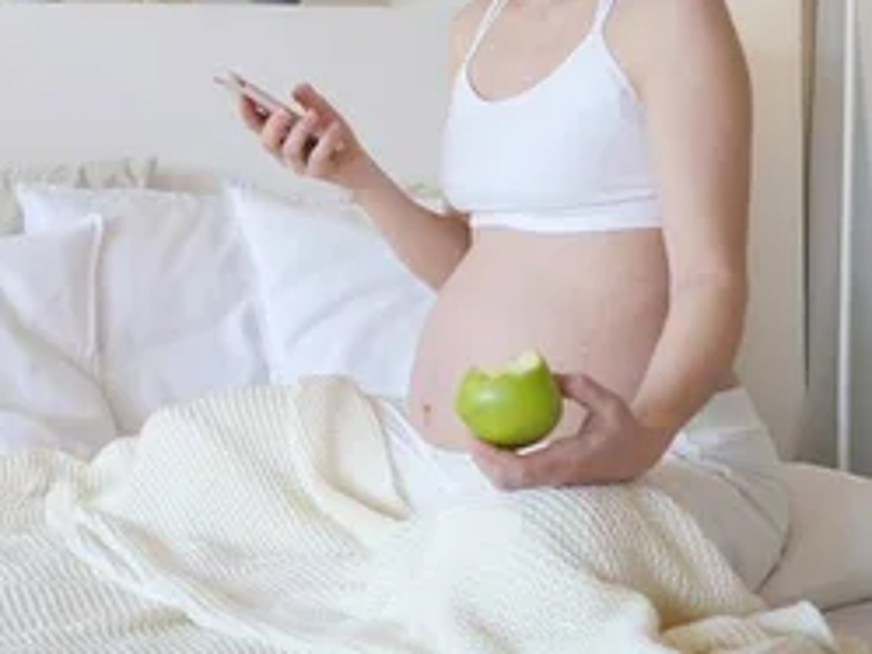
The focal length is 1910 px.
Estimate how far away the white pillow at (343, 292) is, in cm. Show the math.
Opposite edges: (278, 197), (278, 382)
Physical span ≈ 23.9 cm
Apparent span = 382 - 197 = 185 px
Distance = focal length * physical span / apparent span = 1910 * 23.9 / 185 = 246.8 cm
